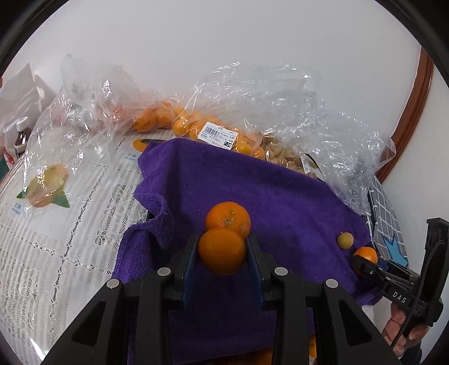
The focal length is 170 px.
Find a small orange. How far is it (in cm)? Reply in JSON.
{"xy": [222, 250], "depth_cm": 10.3}
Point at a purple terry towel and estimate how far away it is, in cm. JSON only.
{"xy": [298, 218], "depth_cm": 22.5}
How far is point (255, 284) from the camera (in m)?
0.077
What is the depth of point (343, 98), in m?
0.322
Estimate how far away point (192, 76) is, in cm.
27.5
